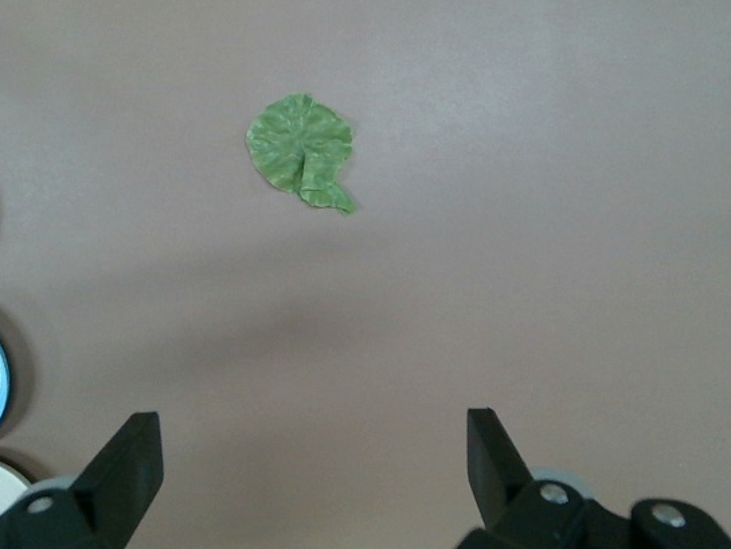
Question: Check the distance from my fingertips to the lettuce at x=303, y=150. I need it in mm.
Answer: 441

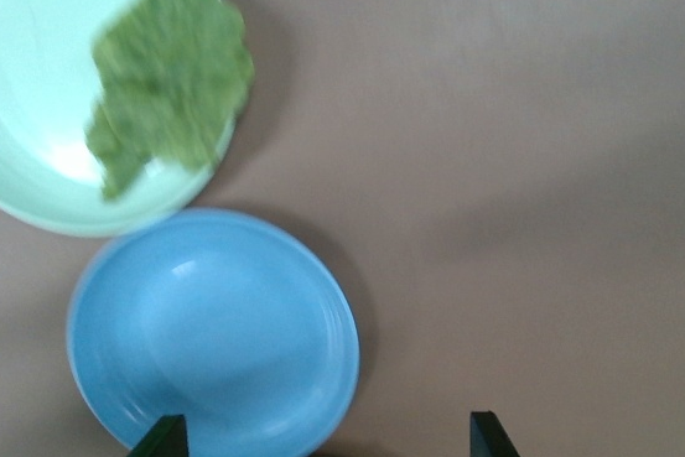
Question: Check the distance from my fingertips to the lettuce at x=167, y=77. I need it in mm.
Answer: 238

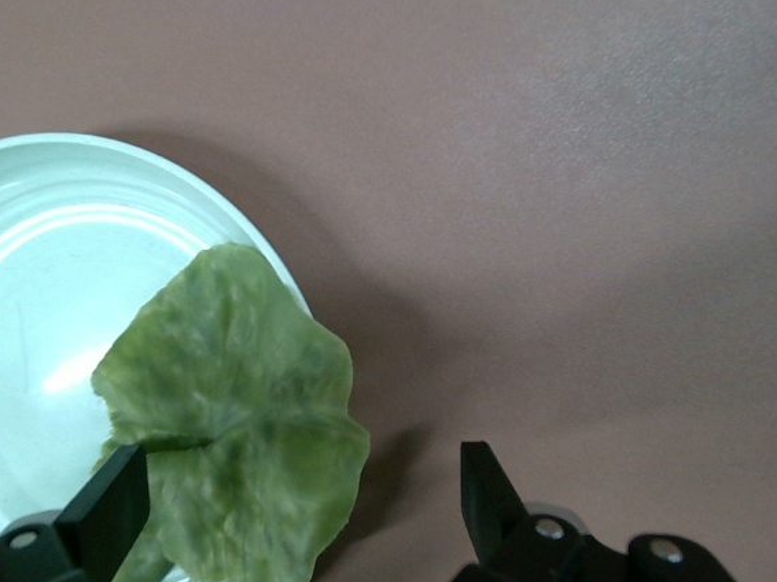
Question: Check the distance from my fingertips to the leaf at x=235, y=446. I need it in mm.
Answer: 22

